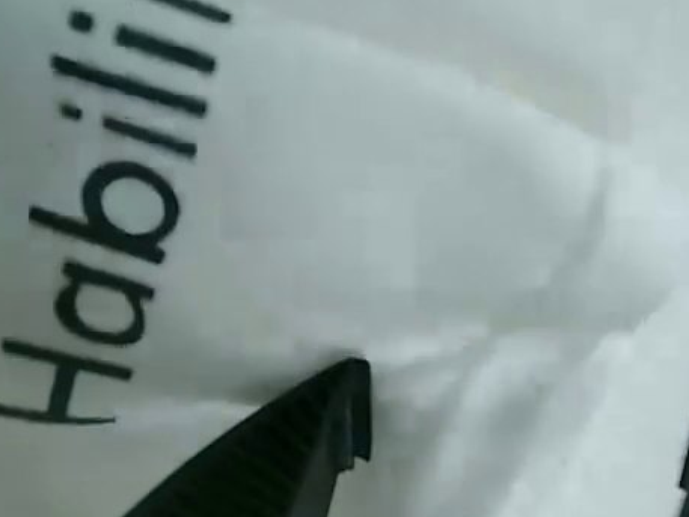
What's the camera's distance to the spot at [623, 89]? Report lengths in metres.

It's 0.110 metres away.

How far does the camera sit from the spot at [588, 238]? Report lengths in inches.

I'd say 4.7 inches.

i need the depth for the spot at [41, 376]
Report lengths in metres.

I'd say 0.145 metres.

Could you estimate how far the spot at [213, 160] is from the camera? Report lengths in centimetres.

About 12.3 centimetres from the camera.

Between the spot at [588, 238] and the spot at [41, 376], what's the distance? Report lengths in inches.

Somewhere around 4.4 inches.

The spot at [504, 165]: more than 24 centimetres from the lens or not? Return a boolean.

false

